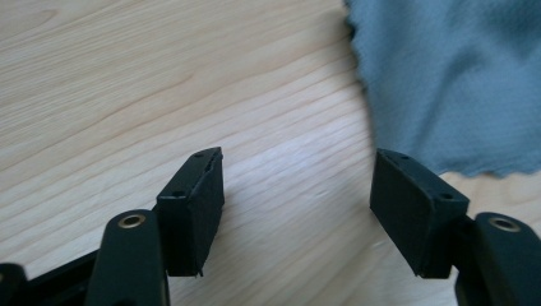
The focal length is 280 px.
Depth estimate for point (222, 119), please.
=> Roughly 129 mm from the viewpoint.
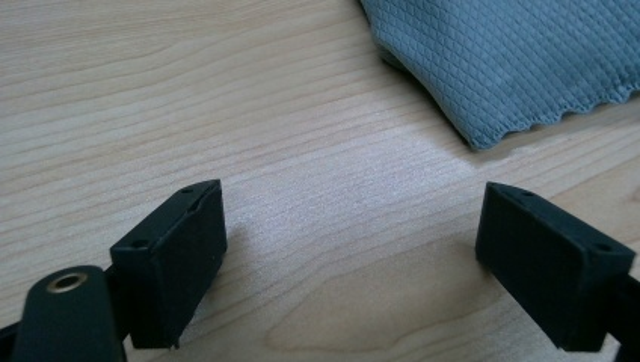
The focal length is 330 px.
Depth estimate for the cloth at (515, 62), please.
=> Roughly 116 mm from the viewpoint.
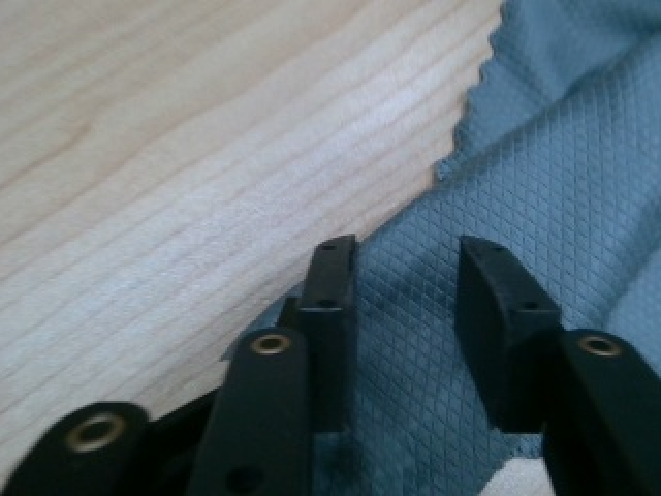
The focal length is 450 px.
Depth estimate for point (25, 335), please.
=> Roughly 118 mm from the viewpoint.
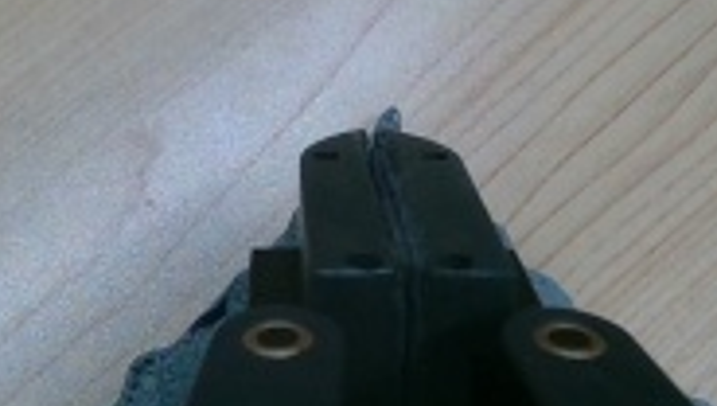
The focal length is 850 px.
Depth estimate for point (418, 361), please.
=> Roughly 85 mm from the viewpoint.
